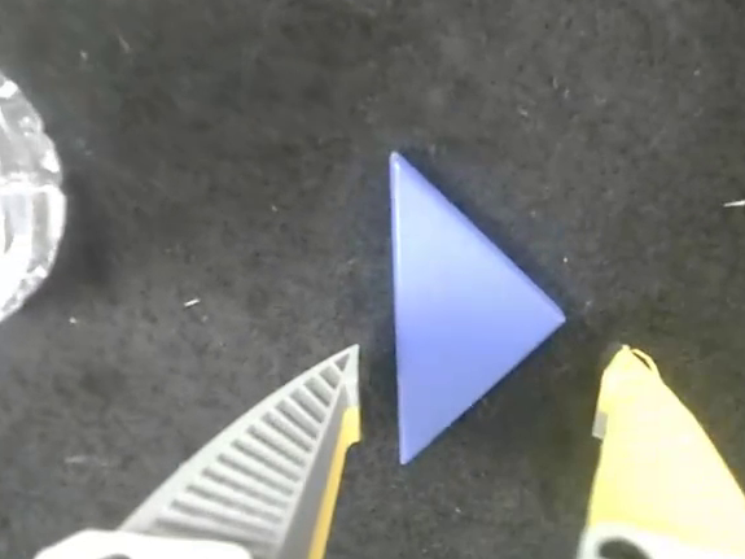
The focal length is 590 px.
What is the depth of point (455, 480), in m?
0.14
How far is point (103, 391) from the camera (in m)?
0.13
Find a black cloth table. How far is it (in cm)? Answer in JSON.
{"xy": [643, 100], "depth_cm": 11.4}
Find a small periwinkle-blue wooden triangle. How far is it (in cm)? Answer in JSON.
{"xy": [451, 310], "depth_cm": 11.8}
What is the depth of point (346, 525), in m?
0.14
